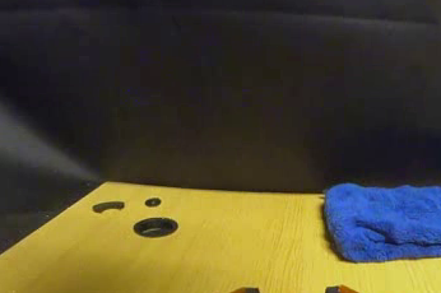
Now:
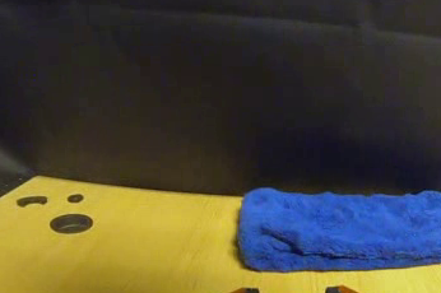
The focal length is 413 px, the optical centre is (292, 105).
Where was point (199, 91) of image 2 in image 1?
[286, 89]
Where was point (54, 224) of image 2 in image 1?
[137, 229]
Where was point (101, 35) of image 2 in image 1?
[185, 36]
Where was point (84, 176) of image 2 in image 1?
[158, 179]
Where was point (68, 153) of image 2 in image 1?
[140, 157]
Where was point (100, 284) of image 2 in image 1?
[200, 284]
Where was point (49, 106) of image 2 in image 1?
[125, 109]
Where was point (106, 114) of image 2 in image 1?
[188, 115]
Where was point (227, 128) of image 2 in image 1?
[312, 125]
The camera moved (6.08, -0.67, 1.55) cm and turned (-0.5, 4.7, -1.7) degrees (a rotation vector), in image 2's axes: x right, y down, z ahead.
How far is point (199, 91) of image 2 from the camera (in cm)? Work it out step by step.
Same point in image 1: (286, 89)
Lens distortion: small
Corrected for the turn = (286, 89) rotated by (0.5, -4.7, 1.7) degrees = (253, 85)
Parallax in x = 253 − 199 = 54 px
Pixels from centre = 253 − 292 = -39 px
Depth = (focal length × move right − pixels from centre × move ahead) ÷ parallax = (413 × 6.08 − (-39) × 1.55) ÷ 54 = (2511.04 − (-60.45)) ÷ 54 = 2571.49 ÷ 54 = 47.6 cm
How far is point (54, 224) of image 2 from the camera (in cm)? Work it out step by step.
Same point in image 1: (137, 229)
Lens distortion: too large to triangulate
Depth by eye ≈ 42.1 cm
